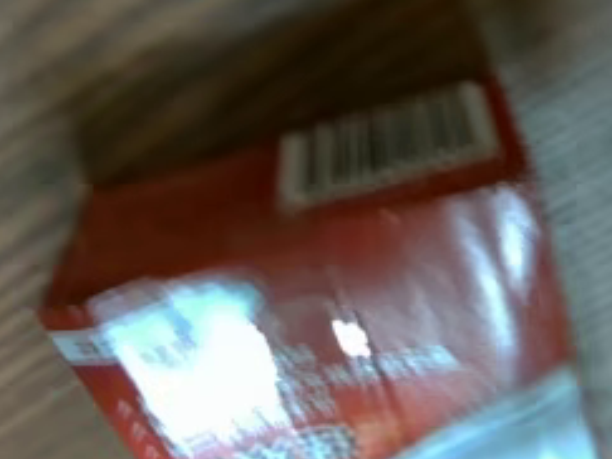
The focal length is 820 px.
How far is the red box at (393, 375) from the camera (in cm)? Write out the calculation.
Actual size ≈ 6.1 cm
Opposite edges: (131, 451), (567, 326)
Apparent size = √((567 − 131)² + (451 − 326)²) = 454 px
Distance from the camera = focal length × actual size ÷ apparent size = 820 × 6.1 ÷ 454 = 11.0 cm
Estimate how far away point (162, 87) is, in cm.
12.7
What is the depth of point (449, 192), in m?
0.098
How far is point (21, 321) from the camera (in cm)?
15.0
